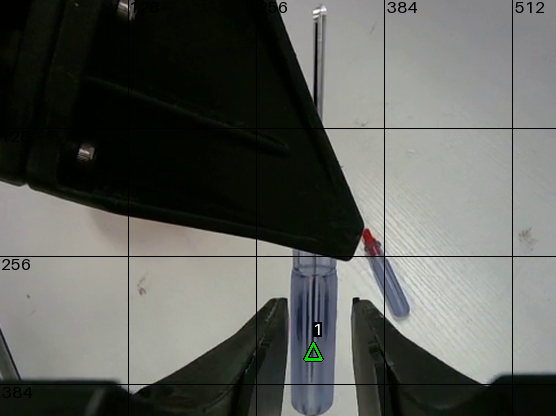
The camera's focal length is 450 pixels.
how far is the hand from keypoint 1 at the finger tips around 15 mm
